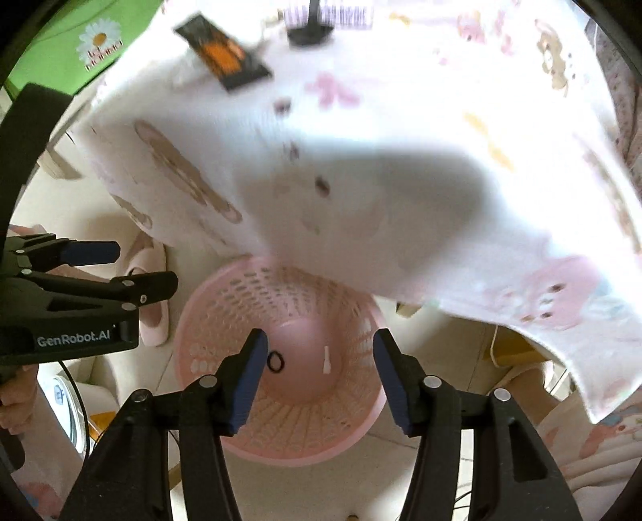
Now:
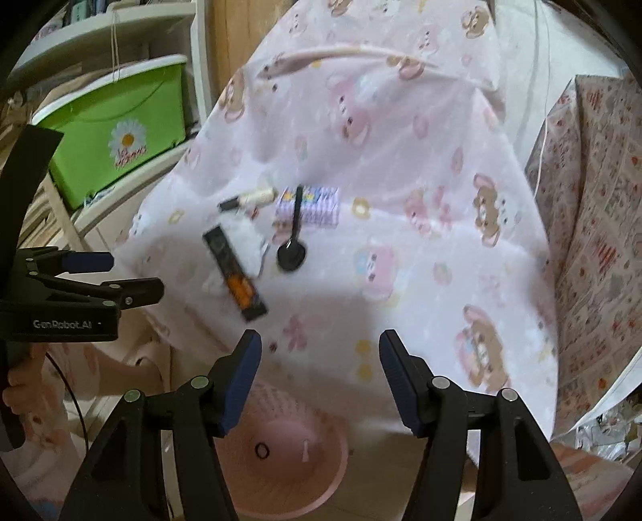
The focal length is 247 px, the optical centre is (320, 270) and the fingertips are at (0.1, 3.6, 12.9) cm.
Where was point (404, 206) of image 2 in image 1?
[456, 25]
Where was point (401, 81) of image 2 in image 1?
out of view
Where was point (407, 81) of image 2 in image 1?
out of view
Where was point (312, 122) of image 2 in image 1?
out of view
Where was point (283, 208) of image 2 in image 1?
[295, 11]
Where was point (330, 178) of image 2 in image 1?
out of view
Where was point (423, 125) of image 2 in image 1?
out of view
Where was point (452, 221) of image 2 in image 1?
[516, 57]
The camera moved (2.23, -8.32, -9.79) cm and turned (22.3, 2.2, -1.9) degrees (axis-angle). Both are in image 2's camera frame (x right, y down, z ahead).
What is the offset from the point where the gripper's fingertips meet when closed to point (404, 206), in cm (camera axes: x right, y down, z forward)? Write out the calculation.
In image 1: (456, 25)
Lens distortion: too large to triangulate
Estimated depth: about 29.2 cm
Right of the camera: about 10.5 cm
Down from the camera: about -8.1 cm
Offset = (right, down, depth) - fingertips = (10.5, -8.1, 29.2) - (0.1, 3.6, 12.9) = (10.4, -11.7, 16.3) cm
Between the fingers? no
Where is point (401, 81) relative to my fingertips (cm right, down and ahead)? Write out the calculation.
In image 1: out of view, so can't triangulate
Estimated depth: about 18.9 cm
Right of the camera: about 8.3 cm
Down from the camera: about -19.5 cm
Offset = (right, down, depth) - fingertips = (8.3, -19.5, 18.9) - (0.1, 3.6, 12.9) = (8.2, -23.1, 6.0) cm
Between the fingers? no
